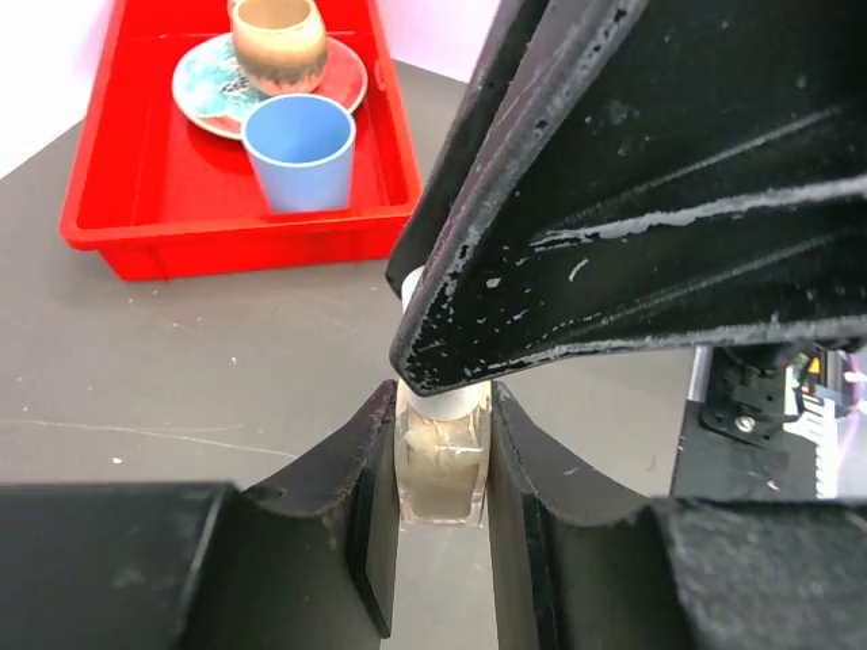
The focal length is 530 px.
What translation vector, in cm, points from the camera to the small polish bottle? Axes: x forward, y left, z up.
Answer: (10.9, 0.0, -2.1)
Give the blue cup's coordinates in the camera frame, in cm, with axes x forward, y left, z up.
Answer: (46.0, 12.2, 16.6)
